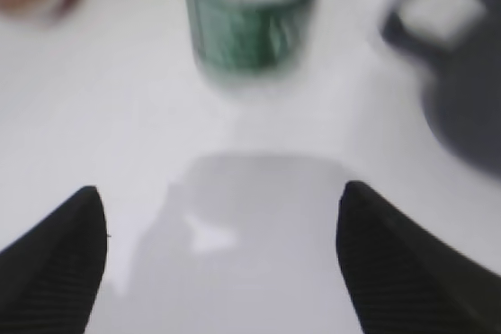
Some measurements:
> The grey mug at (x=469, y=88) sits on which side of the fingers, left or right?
right
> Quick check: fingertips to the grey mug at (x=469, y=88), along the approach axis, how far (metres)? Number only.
0.066
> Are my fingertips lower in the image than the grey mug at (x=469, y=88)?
yes
